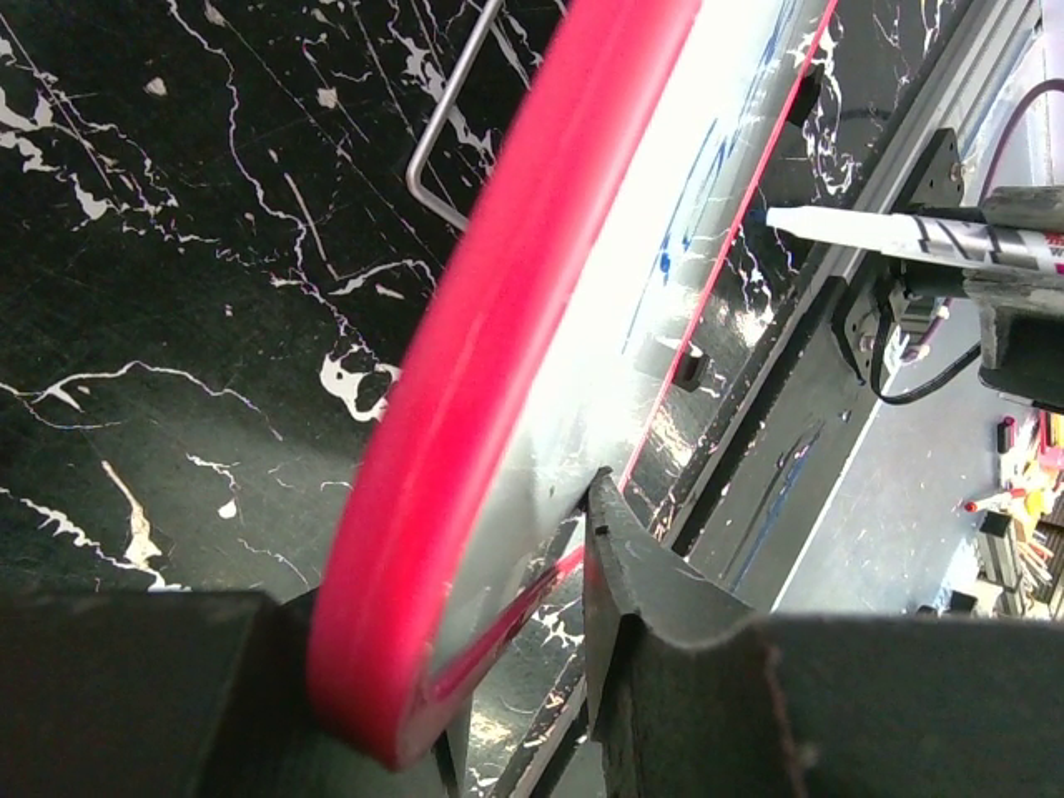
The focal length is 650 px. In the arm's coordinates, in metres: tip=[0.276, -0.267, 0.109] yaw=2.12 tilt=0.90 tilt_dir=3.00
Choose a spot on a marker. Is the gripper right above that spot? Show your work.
Marker: pixel (943, 241)
Where the gripper would land: (343, 409)
Offset right in the picture ~ 0.079 m
Offset up in the picture ~ 0.056 m
Picture right, in the arm's axes = (cos(yaw), sin(yaw)) = (cos(2.12), sin(2.12)) = (-0.522, 0.853)
Picture up, in the arm's axes = (-sin(yaw), cos(yaw)) = (-0.853, -0.522)
Move = offset right * picture right + offset up * picture up = 0.079 * (-0.522, 0.853) + 0.056 * (-0.853, -0.522) = (-0.089, 0.038) m
Target = tip + move = (0.276, -0.267) + (-0.089, 0.038) = (0.187, -0.229) m
Length of the move = sqrt((-0.089)**2 + 0.038**2) = 0.097 m
Lined up (within 0.02 m)? 0.097 >= 0.02, so no
